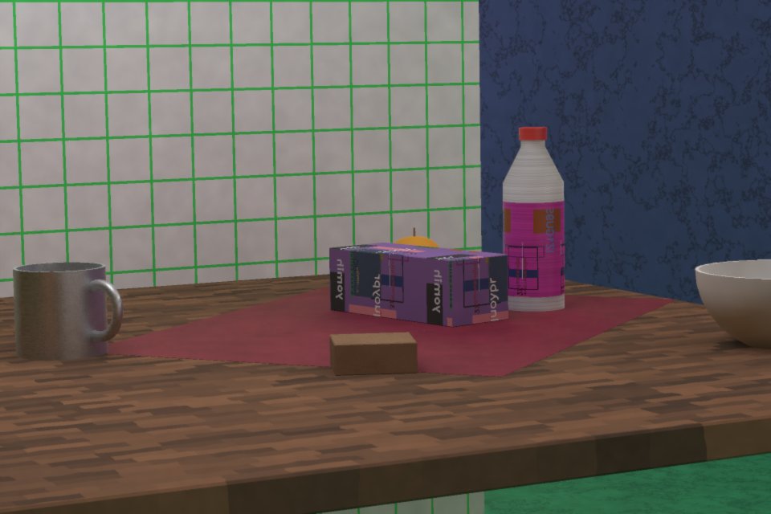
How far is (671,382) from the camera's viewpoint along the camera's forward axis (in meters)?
1.610

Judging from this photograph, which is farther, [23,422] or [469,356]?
[469,356]

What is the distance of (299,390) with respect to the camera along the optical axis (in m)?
1.600

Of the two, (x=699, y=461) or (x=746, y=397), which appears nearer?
(x=699, y=461)

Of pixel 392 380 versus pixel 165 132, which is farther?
pixel 165 132

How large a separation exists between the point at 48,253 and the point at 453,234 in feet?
1.802

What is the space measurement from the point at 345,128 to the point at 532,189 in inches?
18.00

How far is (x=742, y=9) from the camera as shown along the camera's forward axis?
5859 millimetres

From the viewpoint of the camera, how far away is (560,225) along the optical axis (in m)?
2.072

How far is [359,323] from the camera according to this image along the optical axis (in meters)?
1.996

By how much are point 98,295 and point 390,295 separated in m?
0.354

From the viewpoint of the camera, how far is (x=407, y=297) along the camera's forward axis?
6.571 feet

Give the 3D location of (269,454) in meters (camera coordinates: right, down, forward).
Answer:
(-0.081, 0.138, 1.343)

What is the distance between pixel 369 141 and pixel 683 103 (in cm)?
376.2

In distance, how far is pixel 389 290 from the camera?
202.3 cm

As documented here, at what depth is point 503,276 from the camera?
1.996 meters

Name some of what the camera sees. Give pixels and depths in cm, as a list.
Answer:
- mug (63,311): 177.8 cm
- bottle (534,226): 205.6 cm

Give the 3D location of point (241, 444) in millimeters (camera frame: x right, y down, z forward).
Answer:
(-104, 135, 1381)
